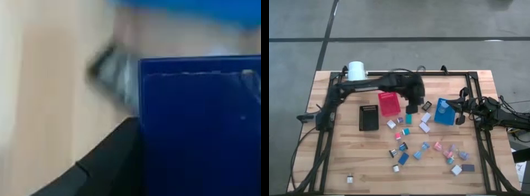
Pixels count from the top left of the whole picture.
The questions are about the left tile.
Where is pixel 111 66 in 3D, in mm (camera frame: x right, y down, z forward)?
(-14, -24, 278)

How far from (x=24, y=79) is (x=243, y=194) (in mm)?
240

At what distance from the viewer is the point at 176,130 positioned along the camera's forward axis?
0.091 m

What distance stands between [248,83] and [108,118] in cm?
20.3

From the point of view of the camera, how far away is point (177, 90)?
9.0 cm

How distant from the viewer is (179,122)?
90mm

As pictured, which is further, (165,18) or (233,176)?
(165,18)

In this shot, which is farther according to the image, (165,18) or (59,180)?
(165,18)

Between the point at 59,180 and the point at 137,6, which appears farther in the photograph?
the point at 137,6

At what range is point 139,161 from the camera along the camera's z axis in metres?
0.088

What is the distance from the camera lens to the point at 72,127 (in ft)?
0.936

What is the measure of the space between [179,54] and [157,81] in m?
0.201

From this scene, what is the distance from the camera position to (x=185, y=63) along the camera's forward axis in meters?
0.089

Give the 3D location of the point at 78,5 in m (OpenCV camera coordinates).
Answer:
(-0.043, -0.079, 0.307)

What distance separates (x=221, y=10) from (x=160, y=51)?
0.193 ft

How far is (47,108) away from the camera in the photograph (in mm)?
291

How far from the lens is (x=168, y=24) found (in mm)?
294
